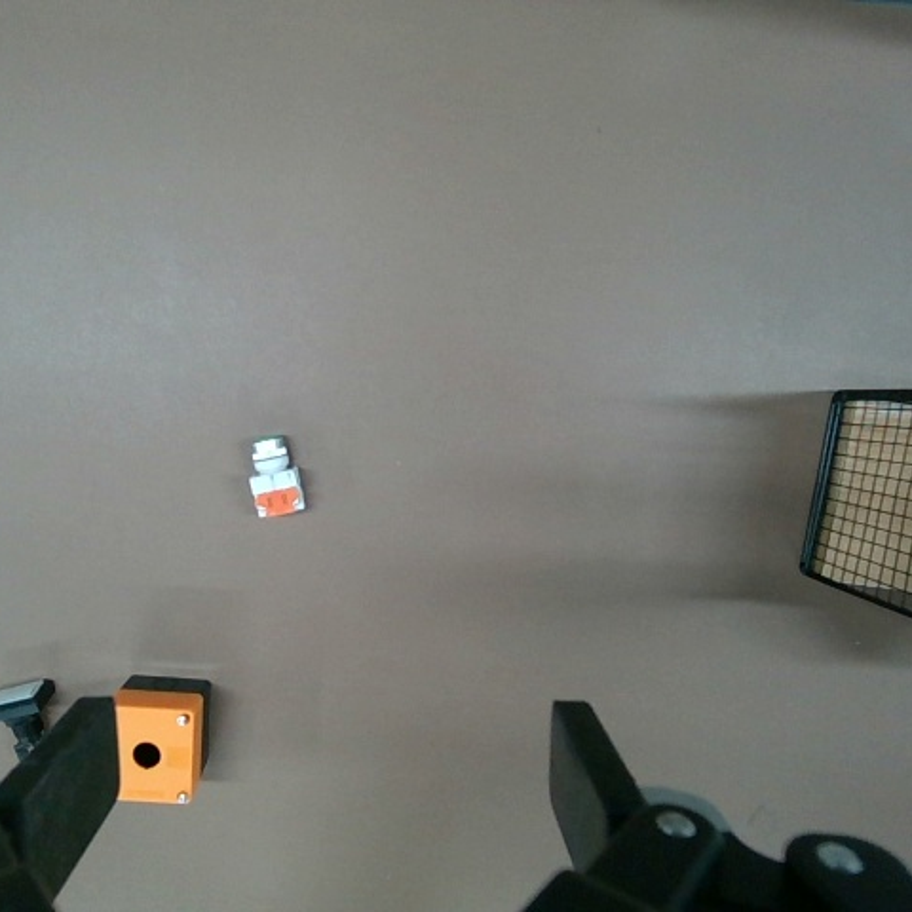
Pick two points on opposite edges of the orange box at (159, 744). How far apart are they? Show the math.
Actual span ≈ 9.5 cm
Endpoints: (157, 802), (163, 679)
Span in pixels = √((163 - 157)² + (802 - 679)²) = 123 px
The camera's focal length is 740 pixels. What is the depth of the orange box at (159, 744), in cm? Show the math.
Depth = focal length × actual span / span in pixels = 740 × 9.5 / 123 = 57.2 cm
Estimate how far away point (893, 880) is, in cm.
9.2
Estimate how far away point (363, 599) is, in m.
0.622
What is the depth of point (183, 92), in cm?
57.8
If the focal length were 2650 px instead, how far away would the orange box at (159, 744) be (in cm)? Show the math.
Depth = focal length × actual span / span in pixels = 2650 × 9.5 / 123 = 204.7 cm
